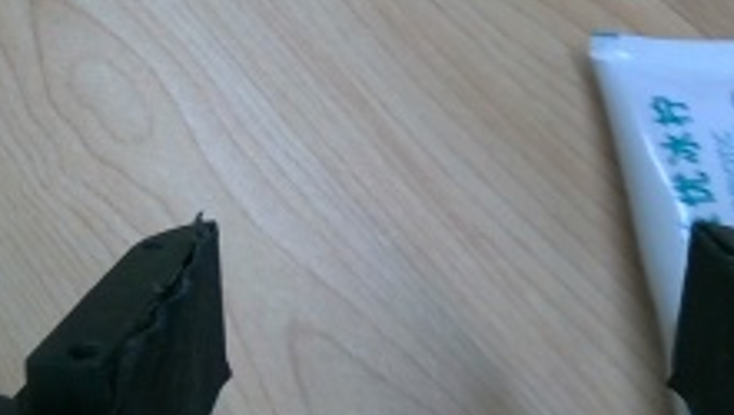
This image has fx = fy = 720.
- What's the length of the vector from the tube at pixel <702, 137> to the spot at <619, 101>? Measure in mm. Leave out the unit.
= 20
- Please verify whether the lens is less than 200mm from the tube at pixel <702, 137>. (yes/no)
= yes
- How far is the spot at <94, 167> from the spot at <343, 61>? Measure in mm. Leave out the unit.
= 61
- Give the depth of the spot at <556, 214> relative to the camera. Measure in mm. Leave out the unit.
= 163
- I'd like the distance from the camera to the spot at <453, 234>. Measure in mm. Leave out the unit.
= 159
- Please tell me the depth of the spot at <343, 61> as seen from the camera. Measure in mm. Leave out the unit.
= 172
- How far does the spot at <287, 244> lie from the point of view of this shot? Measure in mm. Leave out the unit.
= 154
